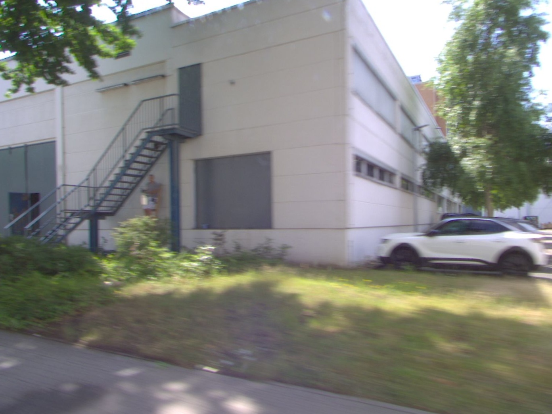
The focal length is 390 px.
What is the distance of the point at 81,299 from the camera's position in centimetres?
632

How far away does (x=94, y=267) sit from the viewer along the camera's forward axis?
8.29 m

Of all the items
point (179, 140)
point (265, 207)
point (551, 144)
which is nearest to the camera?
point (265, 207)

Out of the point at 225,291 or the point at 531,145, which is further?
the point at 531,145

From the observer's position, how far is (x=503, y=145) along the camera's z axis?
1515 cm

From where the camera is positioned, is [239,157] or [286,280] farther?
[239,157]

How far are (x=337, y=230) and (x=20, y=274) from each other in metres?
7.24

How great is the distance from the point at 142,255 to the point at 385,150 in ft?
29.9

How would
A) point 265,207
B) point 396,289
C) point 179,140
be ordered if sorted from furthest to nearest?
point 179,140 → point 265,207 → point 396,289

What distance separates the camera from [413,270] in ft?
30.3

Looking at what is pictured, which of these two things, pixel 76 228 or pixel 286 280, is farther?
pixel 76 228

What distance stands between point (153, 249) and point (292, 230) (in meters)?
3.87

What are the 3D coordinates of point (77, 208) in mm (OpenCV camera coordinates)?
(-8109, 74, 16630)

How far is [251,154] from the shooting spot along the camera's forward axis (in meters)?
12.2

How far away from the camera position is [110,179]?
15.6 meters

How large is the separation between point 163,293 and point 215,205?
6.21 m

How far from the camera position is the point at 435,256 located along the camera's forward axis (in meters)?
9.52

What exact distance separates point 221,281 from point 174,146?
256 inches

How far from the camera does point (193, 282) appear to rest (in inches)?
308

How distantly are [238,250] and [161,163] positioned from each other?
5.11 meters

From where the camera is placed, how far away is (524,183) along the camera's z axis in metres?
15.1

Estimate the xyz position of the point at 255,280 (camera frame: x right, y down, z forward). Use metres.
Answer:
(-0.39, 1.41, 7.69)

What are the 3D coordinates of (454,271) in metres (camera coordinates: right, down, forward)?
(4.49, 1.54, 9.42)
